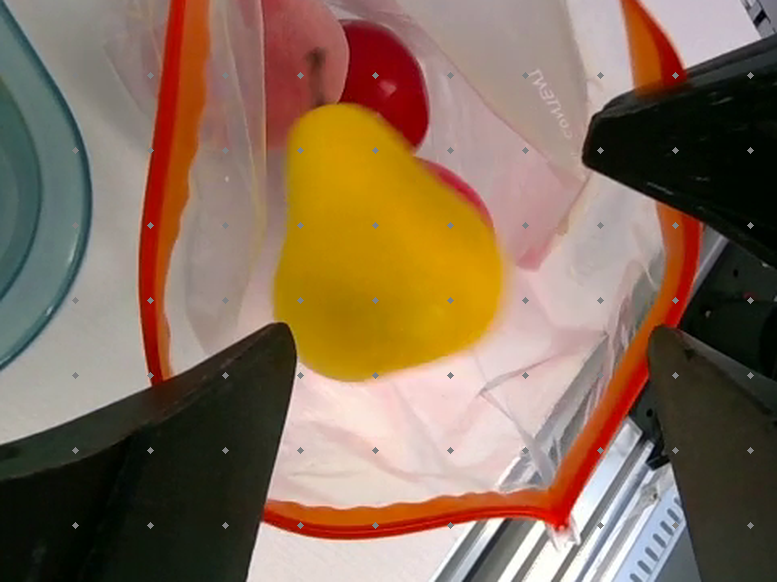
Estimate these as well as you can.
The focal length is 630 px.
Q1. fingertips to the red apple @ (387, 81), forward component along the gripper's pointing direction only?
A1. Still 16.1 cm.

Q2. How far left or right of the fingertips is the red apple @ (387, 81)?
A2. 4.2 cm to the left.

